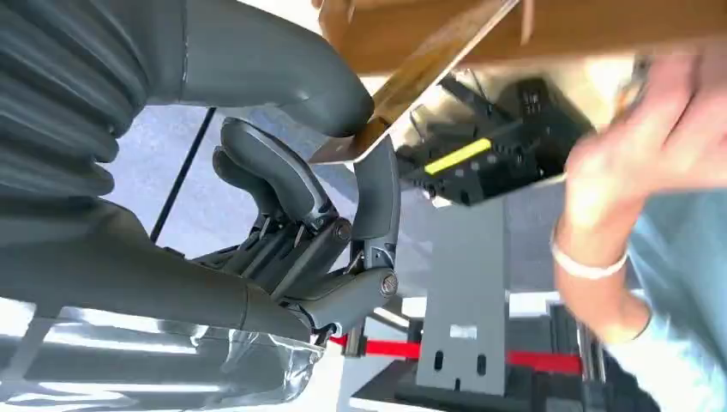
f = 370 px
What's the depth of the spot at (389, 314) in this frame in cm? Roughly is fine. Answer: around 298 cm
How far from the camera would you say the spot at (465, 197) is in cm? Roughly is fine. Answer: around 45 cm
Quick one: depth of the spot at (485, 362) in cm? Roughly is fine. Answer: around 81 cm
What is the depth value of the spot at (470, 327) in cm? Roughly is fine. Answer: around 87 cm
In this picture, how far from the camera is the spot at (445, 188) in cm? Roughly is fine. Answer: around 44 cm
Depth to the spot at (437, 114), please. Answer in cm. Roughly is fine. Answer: around 39 cm
